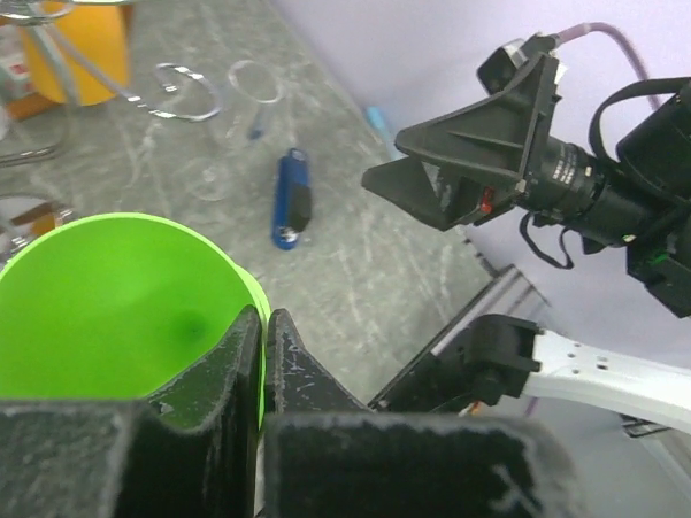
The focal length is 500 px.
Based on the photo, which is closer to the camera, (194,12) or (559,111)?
(559,111)

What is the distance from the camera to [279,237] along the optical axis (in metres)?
0.640

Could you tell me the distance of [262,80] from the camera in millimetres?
776

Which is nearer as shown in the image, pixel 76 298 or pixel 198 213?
pixel 76 298

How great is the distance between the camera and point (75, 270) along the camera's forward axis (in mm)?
141

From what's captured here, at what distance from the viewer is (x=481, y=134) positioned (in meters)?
0.332

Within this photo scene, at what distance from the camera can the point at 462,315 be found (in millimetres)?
757

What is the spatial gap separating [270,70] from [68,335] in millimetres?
732

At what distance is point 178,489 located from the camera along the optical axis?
0.045m

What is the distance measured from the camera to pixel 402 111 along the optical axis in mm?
864

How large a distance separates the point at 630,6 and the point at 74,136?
679 mm

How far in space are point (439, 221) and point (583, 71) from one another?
419 millimetres

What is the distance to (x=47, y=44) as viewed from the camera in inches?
10.38

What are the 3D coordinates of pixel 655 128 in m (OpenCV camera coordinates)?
(0.203, -0.087, 0.350)

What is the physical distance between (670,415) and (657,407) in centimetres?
1.4

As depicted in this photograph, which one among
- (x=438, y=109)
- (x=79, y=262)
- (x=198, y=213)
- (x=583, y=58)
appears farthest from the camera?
(x=438, y=109)

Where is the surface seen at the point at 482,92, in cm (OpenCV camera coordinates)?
(20.2, -25.0, 76.6)

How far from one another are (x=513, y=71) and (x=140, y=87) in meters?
0.487

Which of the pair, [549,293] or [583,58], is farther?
[549,293]

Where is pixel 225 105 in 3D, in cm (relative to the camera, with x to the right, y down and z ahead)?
(-17.7, -22.7, 71.3)

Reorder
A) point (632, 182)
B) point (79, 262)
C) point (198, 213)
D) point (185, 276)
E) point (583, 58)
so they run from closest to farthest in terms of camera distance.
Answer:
point (79, 262) < point (185, 276) < point (632, 182) < point (198, 213) < point (583, 58)

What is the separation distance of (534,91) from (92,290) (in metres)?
0.302

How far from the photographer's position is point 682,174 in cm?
35.2
